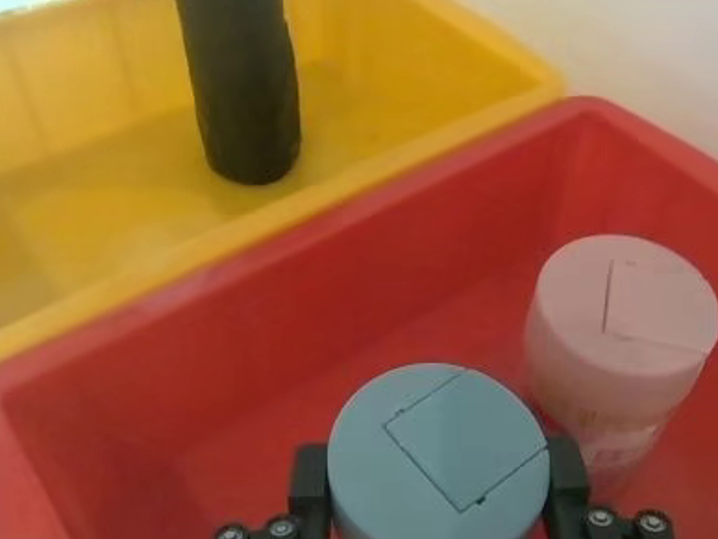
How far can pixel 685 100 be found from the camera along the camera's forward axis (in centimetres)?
32.8

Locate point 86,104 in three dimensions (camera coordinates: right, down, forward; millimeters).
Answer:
(-127, -77, 350)

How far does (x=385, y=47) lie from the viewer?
36.5cm

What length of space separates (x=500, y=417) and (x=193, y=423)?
116 millimetres

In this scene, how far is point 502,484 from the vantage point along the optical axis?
0.513 feet

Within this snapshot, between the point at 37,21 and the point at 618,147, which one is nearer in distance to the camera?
the point at 618,147

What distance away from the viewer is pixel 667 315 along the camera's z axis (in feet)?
0.622

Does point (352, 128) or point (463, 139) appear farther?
point (352, 128)

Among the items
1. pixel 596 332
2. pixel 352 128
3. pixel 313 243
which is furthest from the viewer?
pixel 352 128

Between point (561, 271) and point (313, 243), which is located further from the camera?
point (313, 243)

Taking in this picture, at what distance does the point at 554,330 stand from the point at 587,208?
0.120 metres

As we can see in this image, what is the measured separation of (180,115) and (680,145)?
0.773 ft

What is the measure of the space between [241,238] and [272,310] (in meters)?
0.025

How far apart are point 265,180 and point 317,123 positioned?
0.051 metres

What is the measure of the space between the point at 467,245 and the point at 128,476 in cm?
14.5

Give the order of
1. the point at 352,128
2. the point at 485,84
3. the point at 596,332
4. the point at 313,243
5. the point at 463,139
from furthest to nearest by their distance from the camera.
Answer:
the point at 352,128
the point at 485,84
the point at 463,139
the point at 313,243
the point at 596,332

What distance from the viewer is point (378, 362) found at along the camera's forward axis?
0.898 feet

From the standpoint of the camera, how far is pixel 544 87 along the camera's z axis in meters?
0.289

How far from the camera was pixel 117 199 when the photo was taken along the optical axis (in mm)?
338

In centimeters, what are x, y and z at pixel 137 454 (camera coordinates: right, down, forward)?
(-7.0, 5.9, 23.3)

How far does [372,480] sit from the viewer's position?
0.159 metres

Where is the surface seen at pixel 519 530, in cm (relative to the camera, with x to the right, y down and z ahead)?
(3.4, 5.6, 15.1)

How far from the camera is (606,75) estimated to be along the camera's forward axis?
35.2 cm
